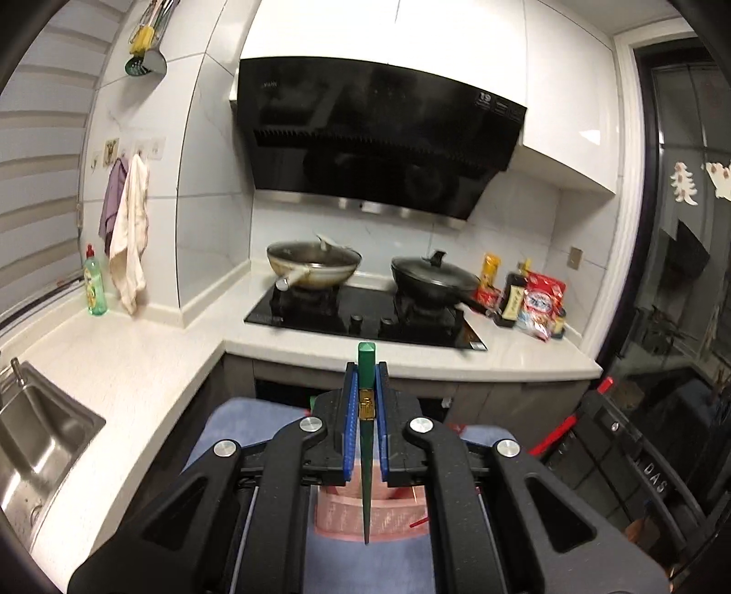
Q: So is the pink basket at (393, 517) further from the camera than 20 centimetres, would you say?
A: yes
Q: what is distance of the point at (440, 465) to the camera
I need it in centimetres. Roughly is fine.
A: Its depth is about 6 centimetres.
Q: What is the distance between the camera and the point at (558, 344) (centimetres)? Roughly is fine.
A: That's 96 centimetres.
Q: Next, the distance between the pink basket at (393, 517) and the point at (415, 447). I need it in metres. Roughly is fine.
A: I get 0.32 metres.
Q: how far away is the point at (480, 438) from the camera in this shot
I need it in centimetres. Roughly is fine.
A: The camera is 56 centimetres from the point at (480, 438).
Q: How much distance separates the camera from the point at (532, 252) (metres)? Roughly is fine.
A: It's roughly 1.24 metres from the lens.
